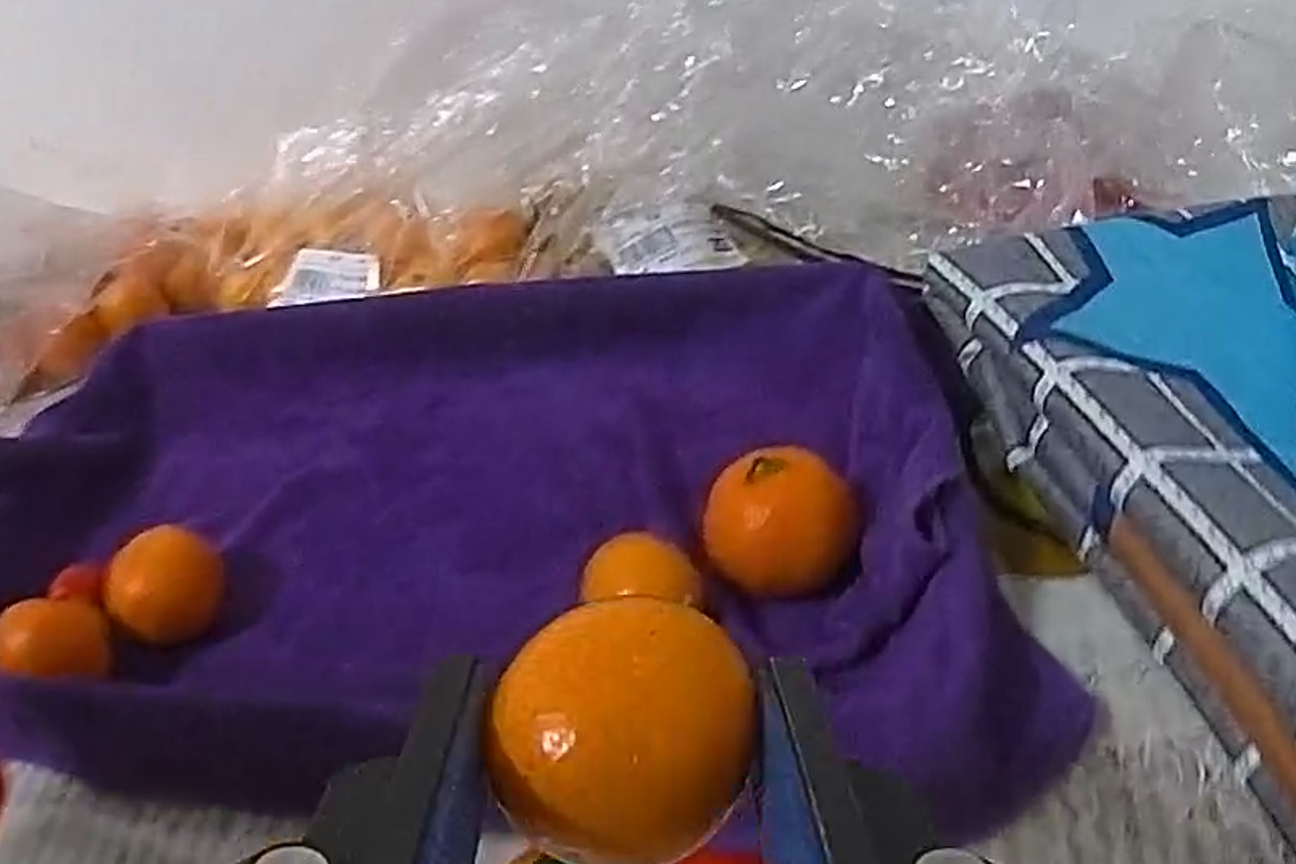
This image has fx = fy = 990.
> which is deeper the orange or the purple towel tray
purple towel tray
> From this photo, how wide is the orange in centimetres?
2.9
